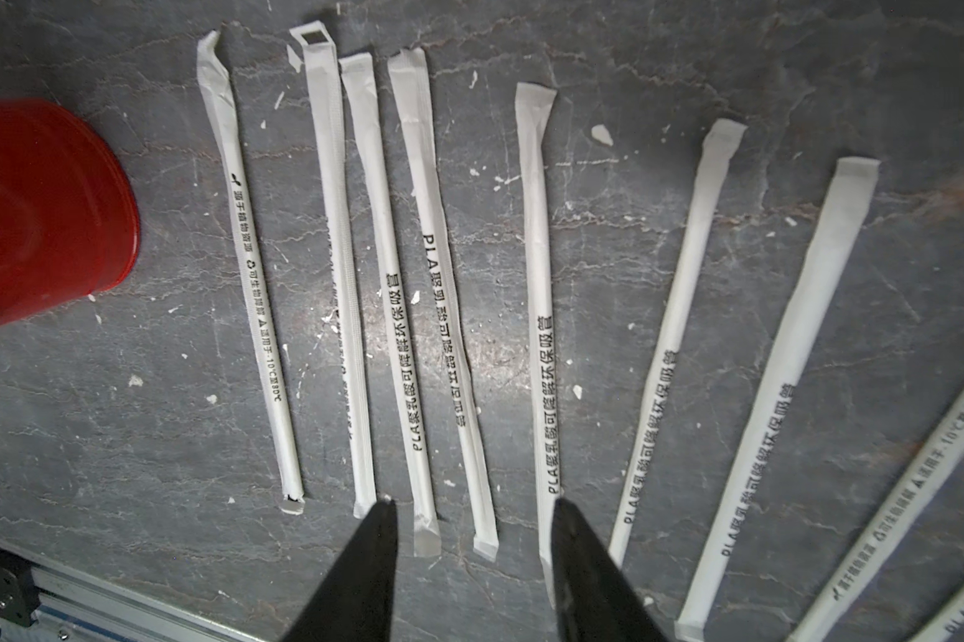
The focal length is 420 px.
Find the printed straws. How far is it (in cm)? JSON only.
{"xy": [540, 295], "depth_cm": 17.6}
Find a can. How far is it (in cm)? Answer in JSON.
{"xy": [0, 218], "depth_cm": 16.0}
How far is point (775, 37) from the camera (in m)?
0.138
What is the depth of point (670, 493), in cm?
20.1
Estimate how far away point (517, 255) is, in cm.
17.8
